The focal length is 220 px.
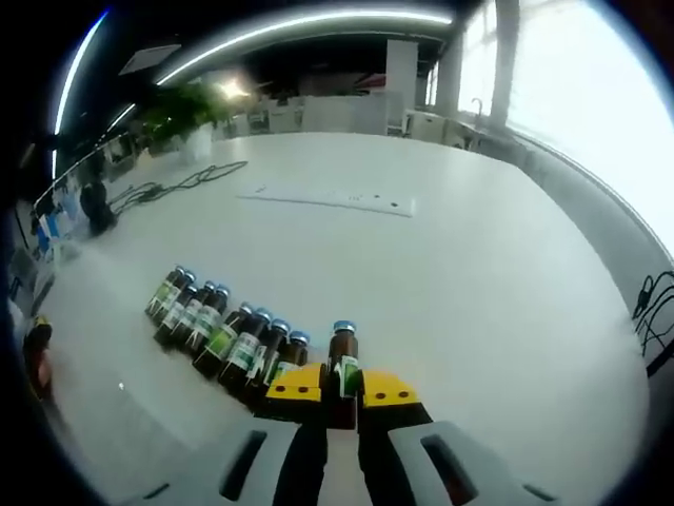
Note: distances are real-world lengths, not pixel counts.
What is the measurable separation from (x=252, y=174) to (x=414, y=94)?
4163 millimetres

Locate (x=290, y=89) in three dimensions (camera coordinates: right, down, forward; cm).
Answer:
(-122.3, -352.1, 351.1)

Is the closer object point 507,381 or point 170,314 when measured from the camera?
point 507,381

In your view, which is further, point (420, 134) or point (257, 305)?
point (420, 134)

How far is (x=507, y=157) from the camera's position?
3.589ft

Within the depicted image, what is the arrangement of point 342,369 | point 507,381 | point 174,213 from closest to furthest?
point 342,369 → point 507,381 → point 174,213

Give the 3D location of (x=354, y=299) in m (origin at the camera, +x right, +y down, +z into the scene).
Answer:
(0.004, 0.035, 0.190)

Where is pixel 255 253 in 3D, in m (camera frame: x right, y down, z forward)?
(-0.105, -0.006, 0.235)

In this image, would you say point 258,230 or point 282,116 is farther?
point 282,116

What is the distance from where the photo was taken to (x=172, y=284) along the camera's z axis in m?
0.174

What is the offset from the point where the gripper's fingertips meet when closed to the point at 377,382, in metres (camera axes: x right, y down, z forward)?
(0.001, -0.001, -0.040)

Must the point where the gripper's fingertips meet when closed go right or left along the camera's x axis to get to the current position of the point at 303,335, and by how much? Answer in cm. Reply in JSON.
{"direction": "left", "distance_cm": 4.3}

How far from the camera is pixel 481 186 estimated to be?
1.363ft

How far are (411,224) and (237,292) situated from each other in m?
0.222

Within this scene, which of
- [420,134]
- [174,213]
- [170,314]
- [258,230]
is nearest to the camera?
[170,314]

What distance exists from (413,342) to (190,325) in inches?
7.16

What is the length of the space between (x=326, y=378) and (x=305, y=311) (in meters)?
0.094

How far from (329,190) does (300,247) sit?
152 mm

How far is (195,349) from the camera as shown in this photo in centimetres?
13.0

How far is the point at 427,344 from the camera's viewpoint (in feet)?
0.515

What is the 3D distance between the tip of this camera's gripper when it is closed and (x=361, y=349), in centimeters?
3.0

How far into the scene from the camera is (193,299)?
0.162 metres

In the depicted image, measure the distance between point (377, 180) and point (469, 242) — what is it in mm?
208

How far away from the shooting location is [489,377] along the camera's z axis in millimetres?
129

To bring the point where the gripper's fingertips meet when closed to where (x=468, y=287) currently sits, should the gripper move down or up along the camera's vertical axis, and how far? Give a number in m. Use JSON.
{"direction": "up", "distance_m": 0.027}

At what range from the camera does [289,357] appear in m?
0.133

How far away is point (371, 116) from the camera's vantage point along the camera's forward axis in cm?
94.7
